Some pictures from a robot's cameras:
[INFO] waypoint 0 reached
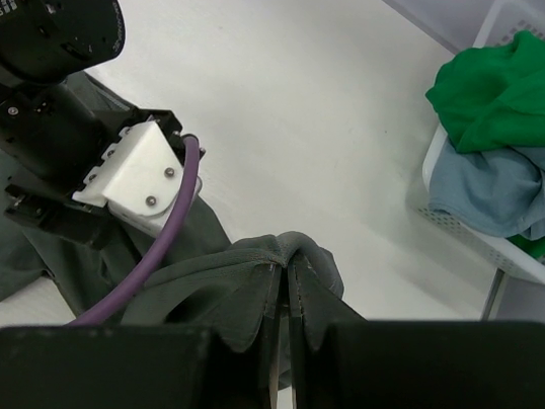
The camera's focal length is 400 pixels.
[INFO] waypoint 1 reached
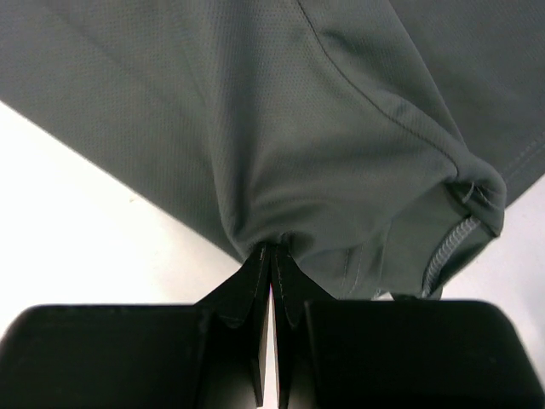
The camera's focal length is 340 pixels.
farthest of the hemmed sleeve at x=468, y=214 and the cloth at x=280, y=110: the hemmed sleeve
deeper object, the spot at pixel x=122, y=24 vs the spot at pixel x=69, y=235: the spot at pixel x=69, y=235
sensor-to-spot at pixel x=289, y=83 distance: 143 millimetres
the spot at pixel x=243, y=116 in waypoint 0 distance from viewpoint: 486 millimetres
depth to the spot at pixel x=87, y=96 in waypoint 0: 432 millimetres
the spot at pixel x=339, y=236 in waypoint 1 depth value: 167 millimetres
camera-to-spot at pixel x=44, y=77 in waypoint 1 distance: 133 millimetres
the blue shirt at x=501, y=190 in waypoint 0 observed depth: 368 millimetres
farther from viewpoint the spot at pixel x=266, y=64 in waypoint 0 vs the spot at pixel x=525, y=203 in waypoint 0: the spot at pixel x=266, y=64 in waypoint 0
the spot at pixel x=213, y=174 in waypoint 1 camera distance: 151 millimetres
